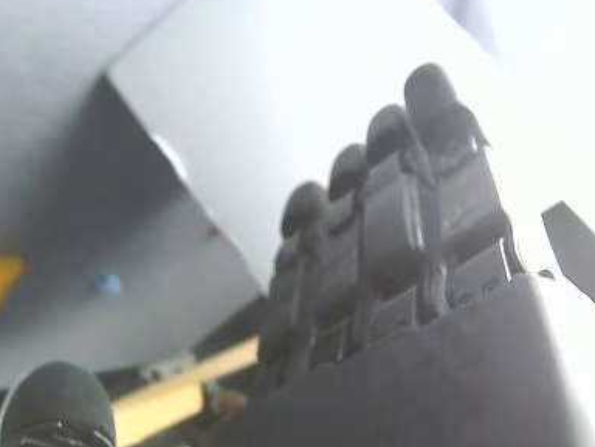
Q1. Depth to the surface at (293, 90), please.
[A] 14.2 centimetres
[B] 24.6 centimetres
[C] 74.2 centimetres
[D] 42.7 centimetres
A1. [B]

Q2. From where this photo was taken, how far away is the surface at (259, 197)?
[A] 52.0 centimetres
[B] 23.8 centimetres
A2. [B]

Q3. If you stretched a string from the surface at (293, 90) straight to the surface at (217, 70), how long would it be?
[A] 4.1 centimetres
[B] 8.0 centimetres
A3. [A]

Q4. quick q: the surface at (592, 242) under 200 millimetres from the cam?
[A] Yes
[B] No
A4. [B]

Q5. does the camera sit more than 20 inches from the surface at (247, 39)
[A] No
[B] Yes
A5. [A]

